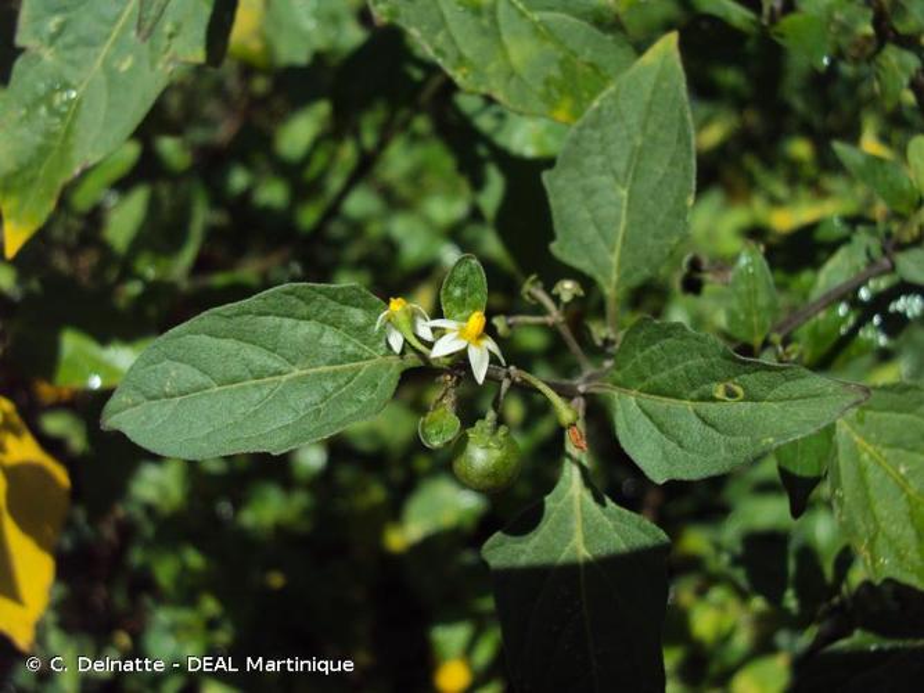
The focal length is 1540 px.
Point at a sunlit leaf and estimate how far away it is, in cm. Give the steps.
Pixel: (261, 376)
Edge pixels: (103, 417), (383, 340)
Apparent span = √((383 − 103)² + (417 − 340)²) = 290 px
Actual span ≈ 3.0 cm
Depth = focal length × actual span / apparent span = 1540 × 3.0 / 290 = 15.9 cm
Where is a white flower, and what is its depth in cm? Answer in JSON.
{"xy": [467, 341], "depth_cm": 16.2}
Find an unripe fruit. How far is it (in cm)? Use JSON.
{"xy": [486, 458], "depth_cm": 15.7}
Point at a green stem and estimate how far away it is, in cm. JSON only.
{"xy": [552, 398], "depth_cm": 15.8}
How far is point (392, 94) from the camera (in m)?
0.237
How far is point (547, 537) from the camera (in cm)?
17.4
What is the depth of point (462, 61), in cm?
18.3
